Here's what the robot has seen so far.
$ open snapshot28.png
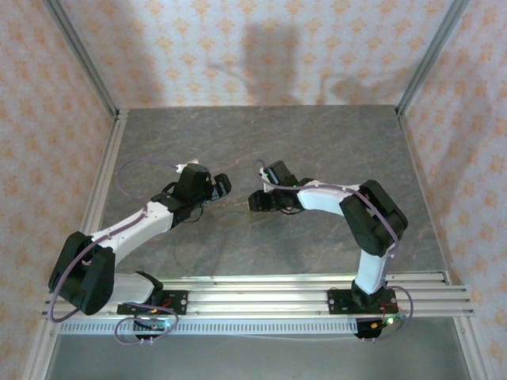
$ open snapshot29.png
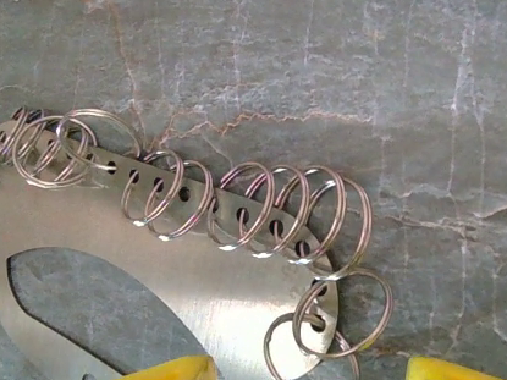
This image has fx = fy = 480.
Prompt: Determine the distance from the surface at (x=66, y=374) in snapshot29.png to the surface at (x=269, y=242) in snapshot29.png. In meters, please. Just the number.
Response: 0.095

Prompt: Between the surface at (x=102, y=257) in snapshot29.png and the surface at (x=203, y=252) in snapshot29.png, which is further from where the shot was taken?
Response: surface at (x=102, y=257) in snapshot29.png

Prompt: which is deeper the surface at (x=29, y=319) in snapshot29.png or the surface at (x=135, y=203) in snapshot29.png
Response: surface at (x=29, y=319) in snapshot29.png

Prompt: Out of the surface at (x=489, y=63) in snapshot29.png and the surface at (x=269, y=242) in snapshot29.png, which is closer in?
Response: surface at (x=489, y=63) in snapshot29.png

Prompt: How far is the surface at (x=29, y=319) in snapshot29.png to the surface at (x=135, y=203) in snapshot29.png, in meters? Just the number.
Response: 0.068

